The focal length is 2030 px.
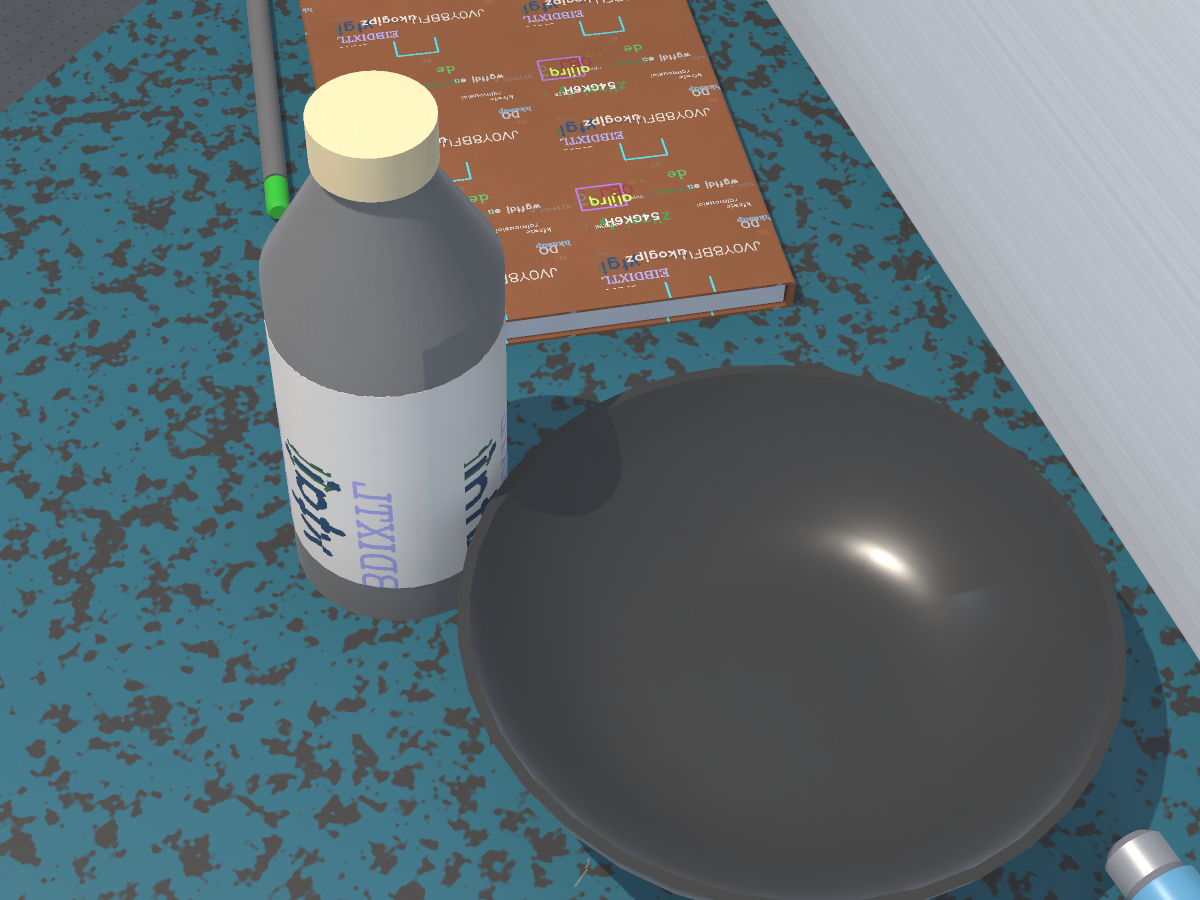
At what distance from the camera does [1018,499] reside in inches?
21.28

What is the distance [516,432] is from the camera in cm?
59.7

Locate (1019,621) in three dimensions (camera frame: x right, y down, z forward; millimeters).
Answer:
(111, 45, 535)

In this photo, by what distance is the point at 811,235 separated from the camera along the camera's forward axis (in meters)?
0.66

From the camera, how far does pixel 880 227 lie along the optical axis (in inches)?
25.91

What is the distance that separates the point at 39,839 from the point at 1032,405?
30.9cm

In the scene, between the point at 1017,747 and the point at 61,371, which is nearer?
the point at 1017,747

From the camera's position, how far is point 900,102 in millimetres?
646

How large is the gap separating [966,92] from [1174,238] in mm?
110

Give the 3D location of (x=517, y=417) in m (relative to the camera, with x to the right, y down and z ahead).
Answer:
(-0.024, -0.010, 0.601)

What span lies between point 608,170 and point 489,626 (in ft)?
0.65

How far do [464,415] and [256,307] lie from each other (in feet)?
0.50

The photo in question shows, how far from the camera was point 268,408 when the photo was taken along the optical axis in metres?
0.60

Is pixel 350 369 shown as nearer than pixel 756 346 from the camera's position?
Yes

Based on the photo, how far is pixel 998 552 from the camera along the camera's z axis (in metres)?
0.54

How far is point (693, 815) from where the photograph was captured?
511 millimetres

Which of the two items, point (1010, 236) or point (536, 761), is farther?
point (1010, 236)
